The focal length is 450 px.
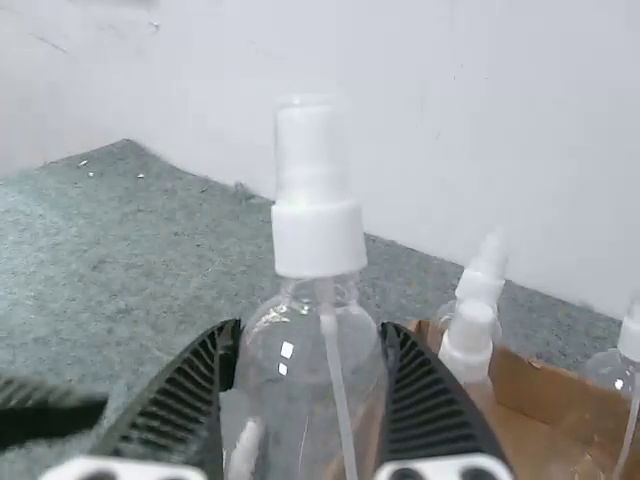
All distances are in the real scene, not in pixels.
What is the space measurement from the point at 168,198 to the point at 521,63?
390 mm

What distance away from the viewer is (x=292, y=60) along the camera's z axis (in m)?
0.49

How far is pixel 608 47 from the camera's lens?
352 millimetres

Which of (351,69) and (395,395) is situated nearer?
(395,395)

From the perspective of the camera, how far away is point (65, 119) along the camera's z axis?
0.73 m

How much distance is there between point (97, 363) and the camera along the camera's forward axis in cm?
32.7

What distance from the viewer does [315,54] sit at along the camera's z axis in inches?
18.81

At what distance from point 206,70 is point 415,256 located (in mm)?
343

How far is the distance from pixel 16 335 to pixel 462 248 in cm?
41.1

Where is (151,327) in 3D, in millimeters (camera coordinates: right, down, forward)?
(-141, 69, 360)

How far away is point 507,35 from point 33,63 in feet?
2.38

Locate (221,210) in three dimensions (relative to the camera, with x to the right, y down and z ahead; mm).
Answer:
(-123, -35, 512)

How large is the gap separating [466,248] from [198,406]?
428mm

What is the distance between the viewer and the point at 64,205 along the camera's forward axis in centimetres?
49.7

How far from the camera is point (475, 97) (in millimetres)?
416

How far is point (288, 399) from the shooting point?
0.11 m

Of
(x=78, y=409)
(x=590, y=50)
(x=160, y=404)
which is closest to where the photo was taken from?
(x=160, y=404)

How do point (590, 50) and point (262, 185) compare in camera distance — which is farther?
point (262, 185)

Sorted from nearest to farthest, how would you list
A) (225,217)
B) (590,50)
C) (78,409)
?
(78,409) < (590,50) < (225,217)

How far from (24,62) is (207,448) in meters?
0.88

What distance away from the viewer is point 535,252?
1.465 ft

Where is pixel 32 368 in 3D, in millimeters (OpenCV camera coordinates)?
(-209, 90, 318)

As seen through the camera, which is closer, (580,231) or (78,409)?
(78,409)
